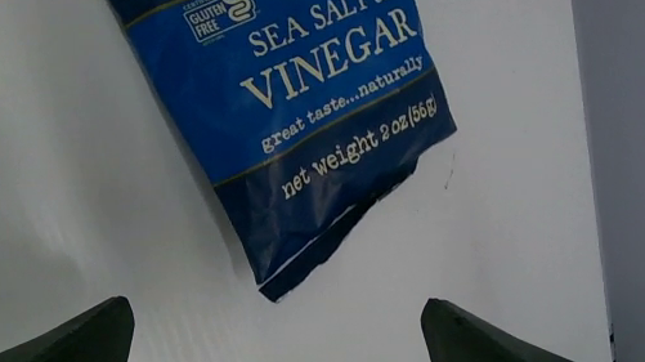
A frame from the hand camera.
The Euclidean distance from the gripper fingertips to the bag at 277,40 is 10.6 cm.
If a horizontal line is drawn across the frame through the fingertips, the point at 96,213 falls above it.
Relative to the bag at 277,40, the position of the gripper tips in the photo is lower.
